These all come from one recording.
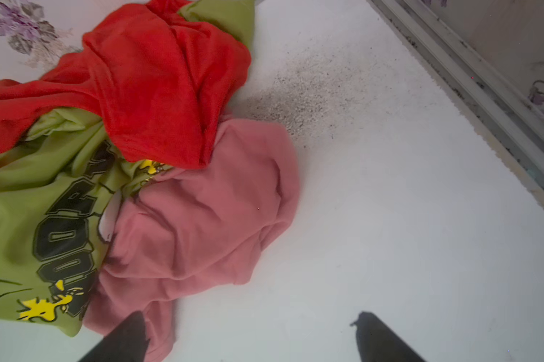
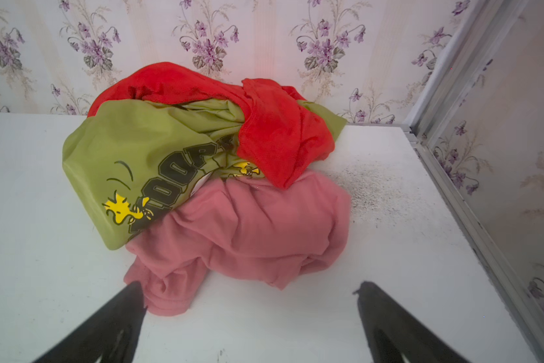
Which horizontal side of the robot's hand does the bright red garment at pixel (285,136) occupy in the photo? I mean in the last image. Right
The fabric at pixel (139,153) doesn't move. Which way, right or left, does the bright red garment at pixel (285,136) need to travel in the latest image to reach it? Left
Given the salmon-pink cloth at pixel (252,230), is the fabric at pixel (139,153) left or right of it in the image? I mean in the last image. Left
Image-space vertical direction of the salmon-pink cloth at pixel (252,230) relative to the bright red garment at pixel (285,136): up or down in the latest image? Down
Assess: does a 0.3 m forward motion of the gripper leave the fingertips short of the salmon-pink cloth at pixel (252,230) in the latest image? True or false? False
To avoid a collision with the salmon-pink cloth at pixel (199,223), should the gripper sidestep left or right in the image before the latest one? Right
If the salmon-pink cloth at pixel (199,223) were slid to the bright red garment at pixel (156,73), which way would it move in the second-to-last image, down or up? Up
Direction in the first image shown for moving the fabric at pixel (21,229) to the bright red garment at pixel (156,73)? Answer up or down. Up
